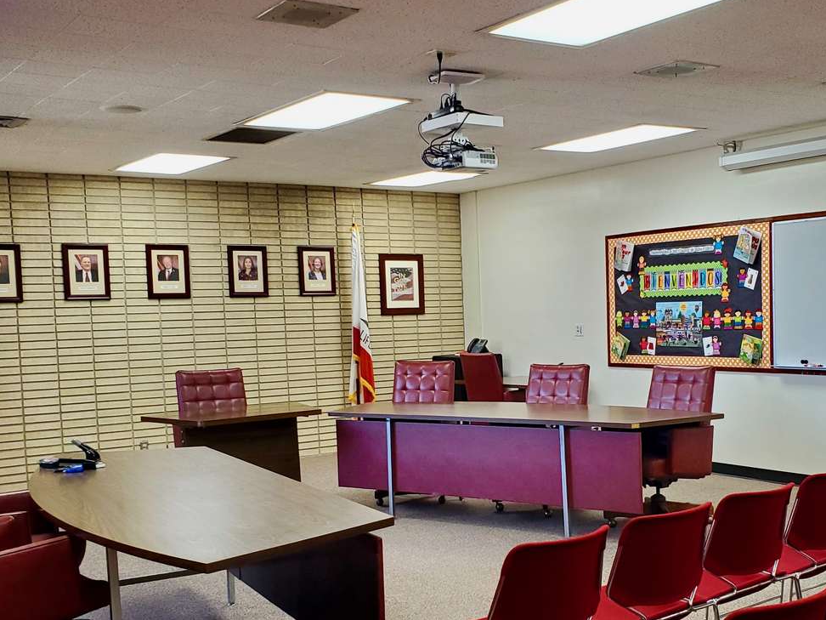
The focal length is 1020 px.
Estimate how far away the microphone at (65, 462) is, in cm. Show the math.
Opposite edges: (38, 463), (99, 453)
Real span parallel to the image plane ≈ 30.7 cm
Span in pixels = √((99 − 38)² + (463 − 453)²) = 62 px
Depth = focal length × real span / span in pixels = 1020 × 30.7 / 62 = 505.1 cm
